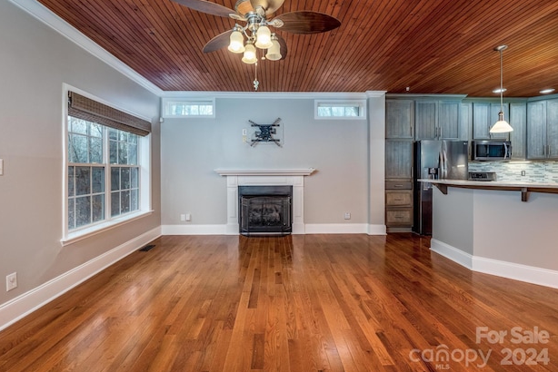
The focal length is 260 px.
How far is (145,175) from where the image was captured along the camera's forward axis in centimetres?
452

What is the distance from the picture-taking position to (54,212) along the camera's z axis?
257cm

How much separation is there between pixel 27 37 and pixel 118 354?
264 centimetres

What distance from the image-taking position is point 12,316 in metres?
2.10

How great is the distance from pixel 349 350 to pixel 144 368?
1300 millimetres

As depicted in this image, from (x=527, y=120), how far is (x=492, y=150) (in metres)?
1.02

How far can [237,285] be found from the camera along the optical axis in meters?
2.80

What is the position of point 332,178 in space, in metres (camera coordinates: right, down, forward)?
(1.04, -0.15, 5.17)

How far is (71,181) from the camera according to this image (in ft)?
9.59

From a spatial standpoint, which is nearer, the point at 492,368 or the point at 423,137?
the point at 492,368

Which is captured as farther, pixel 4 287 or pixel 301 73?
pixel 301 73

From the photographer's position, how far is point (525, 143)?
5282 mm

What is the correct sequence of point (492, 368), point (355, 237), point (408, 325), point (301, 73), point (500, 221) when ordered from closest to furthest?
point (492, 368) → point (408, 325) → point (500, 221) → point (301, 73) → point (355, 237)

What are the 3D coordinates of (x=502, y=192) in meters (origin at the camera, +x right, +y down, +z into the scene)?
(2.54, 0.08, 3.00)

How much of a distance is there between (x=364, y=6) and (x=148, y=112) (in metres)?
3.69

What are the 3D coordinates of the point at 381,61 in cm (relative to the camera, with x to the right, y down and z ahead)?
(137, -168, 355)

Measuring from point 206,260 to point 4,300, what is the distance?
1.92 metres

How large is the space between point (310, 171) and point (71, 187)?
357 centimetres

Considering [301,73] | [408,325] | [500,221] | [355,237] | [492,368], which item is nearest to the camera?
[492,368]

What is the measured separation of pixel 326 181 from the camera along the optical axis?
5.17 meters

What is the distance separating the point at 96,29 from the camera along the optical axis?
2744mm

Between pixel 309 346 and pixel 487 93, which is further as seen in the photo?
pixel 487 93

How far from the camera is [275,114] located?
16.7 feet
